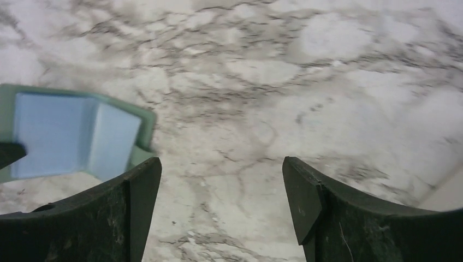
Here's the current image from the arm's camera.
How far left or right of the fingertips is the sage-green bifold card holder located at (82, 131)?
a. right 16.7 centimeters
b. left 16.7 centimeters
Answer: b.
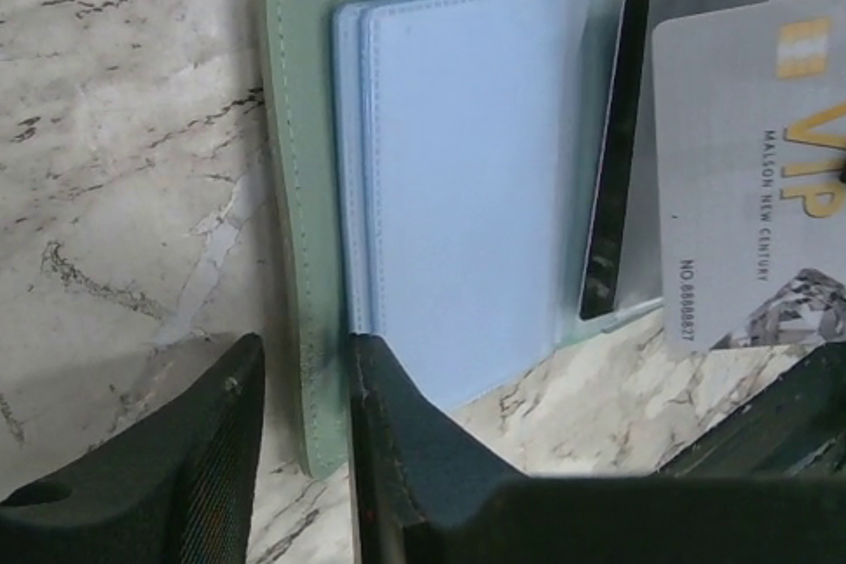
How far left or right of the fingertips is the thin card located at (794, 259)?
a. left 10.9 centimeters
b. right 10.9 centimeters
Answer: b.
